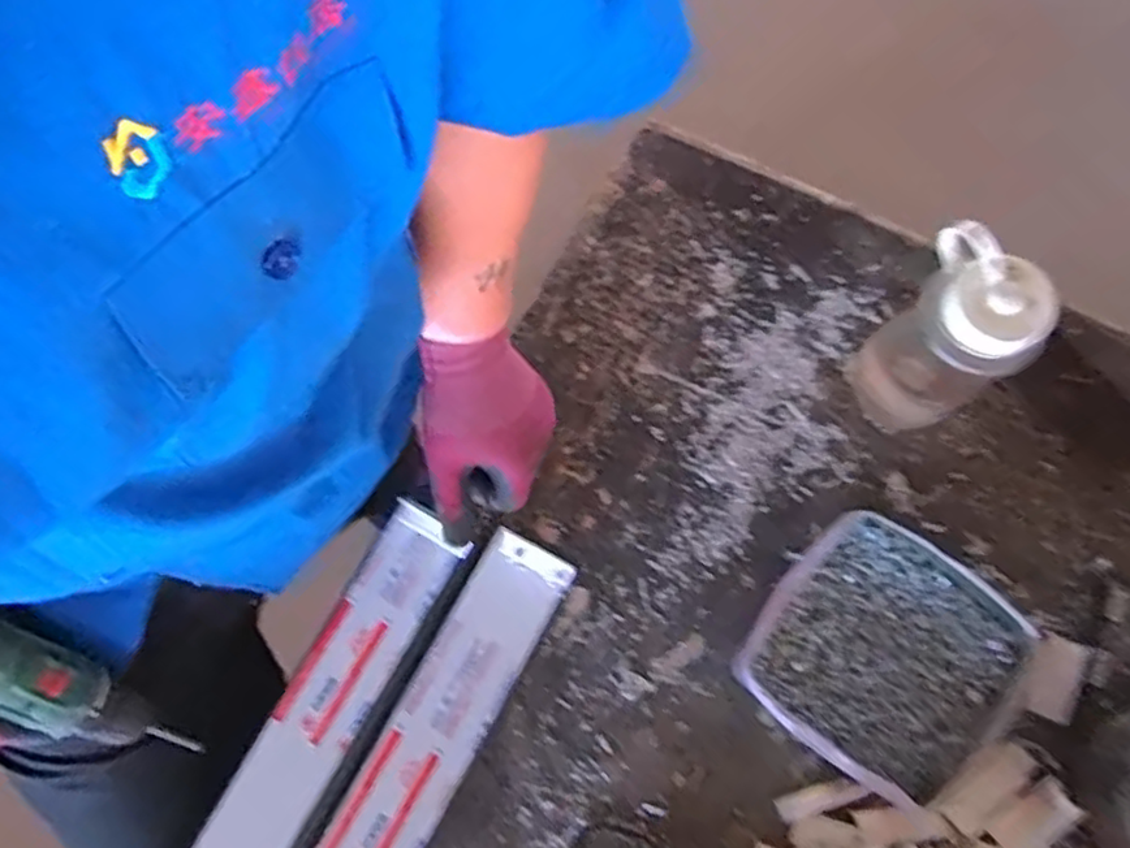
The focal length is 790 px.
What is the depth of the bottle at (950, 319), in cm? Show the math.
Edges: (1016, 255), (891, 433)
Actual size ≈ 17.4 cm
Apparent size = √((1016 − 891)² + (433 − 255)²) = 218 px
Depth = focal length × actual size / apparent size = 790 × 17.4 / 218 = 63.1 cm
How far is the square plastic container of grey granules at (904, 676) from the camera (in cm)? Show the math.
Edges: (781, 578), (1000, 737)
Actual size ≈ 22.7 cm
Apparent size = √((1000 − 781)² + (737 − 578)²) = 271 px
Depth = focal length × actual size / apparent size = 790 × 22.7 / 271 = 66.2 cm
